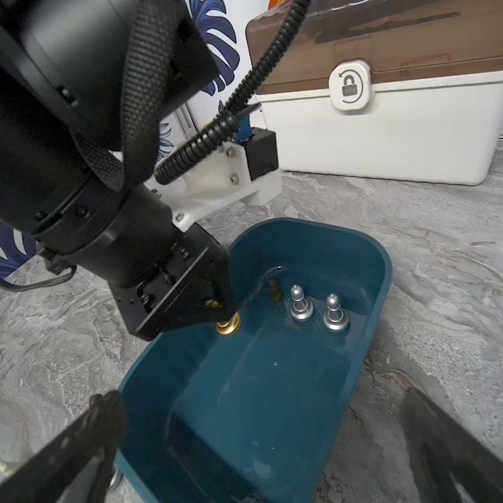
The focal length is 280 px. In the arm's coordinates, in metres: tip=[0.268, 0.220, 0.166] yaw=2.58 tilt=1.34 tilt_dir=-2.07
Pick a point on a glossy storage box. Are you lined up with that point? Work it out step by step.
Glossy storage box: pixel (237, 404)
Spot straight below the gripper: (311, 483)
Error right in the picture ≈ -0.068 m
Error up in the picture ≈ 0.067 m
Picture right, in the arm's axes = (cos(yaw), sin(yaw)) = (cos(2.58), sin(2.58)) = (-0.846, 0.533)
Picture up, in the arm's axes = (-sin(yaw), cos(yaw)) = (-0.533, -0.846)
Move = error right × picture right + error up × picture up = -0.068 × (-0.846, 0.533) + 0.067 × (-0.533, -0.846) = (0.022, -0.093) m
Goal = tip + move = (0.268, 0.220) + (0.022, -0.093) = (0.290, 0.127) m
Distance to move = √(0.022² + (-0.093)²) = 0.096 m
Lined up (within 0.02 m)? 0.096 ≥ 0.02, so no
